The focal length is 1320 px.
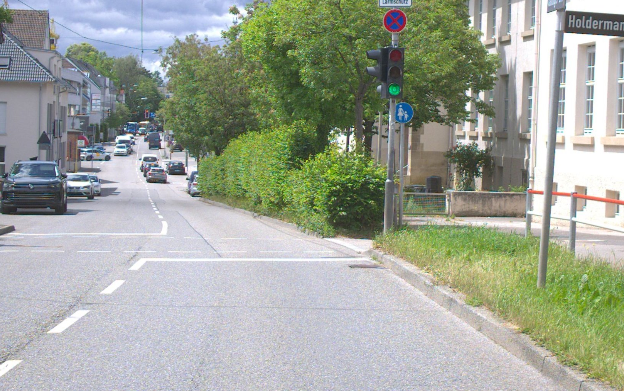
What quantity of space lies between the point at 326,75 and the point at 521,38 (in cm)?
2838

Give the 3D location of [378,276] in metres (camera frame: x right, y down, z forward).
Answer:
(0.85, 1.04, 17.00)

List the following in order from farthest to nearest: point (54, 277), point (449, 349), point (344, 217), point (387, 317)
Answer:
point (344, 217), point (54, 277), point (387, 317), point (449, 349)

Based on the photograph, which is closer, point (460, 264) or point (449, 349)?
point (449, 349)

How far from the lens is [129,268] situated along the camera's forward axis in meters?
17.6

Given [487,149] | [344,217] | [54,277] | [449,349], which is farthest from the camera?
[487,149]

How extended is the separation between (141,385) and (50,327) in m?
3.11

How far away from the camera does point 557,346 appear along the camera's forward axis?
32.1 ft

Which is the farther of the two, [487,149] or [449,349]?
[487,149]

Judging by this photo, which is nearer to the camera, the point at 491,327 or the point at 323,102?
the point at 491,327

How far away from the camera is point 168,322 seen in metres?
12.1

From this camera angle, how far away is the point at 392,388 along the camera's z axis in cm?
879

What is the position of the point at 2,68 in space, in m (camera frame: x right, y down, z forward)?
(-16.97, -6.92, 72.23)

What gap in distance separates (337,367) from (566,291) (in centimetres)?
276

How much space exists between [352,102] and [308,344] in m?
21.9

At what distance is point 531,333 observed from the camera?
10682mm

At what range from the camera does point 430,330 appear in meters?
11.8

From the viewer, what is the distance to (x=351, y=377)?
9.33m

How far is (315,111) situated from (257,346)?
2186 cm

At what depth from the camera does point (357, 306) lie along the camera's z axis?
13.5 meters

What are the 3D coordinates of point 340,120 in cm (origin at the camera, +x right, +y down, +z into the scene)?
(71, -186, 3300)

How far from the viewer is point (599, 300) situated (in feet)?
35.6

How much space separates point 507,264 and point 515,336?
5026 millimetres
